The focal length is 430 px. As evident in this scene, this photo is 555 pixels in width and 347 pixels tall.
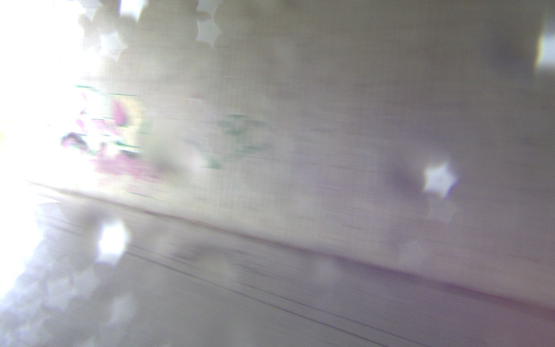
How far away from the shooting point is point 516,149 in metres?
5.19

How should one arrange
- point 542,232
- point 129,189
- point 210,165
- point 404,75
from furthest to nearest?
point 129,189
point 210,165
point 404,75
point 542,232

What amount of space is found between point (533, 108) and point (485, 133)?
53 cm

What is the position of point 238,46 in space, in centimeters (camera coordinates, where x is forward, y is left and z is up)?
(673, 64, 193)

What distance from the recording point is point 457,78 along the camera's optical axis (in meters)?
5.44

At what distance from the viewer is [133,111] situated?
7.66 metres

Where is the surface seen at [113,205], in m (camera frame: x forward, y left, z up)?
(7.55, 2.96, -0.55)

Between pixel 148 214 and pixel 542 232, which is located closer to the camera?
pixel 542 232

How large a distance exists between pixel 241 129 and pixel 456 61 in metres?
3.08

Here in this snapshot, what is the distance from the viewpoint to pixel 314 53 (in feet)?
20.3

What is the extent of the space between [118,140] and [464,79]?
5.80m

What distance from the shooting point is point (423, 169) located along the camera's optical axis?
5613 mm

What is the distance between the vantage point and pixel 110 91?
7.94m

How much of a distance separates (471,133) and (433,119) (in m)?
0.45

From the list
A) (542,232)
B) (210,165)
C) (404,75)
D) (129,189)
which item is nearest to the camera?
(542,232)

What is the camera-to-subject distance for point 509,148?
5233 mm

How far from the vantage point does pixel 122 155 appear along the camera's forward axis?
776 centimetres

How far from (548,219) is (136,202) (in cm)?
604

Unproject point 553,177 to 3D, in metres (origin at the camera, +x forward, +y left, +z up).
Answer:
(5.05, -2.98, -0.03)

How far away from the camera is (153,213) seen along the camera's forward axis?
7.29 metres

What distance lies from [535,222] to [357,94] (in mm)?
2481
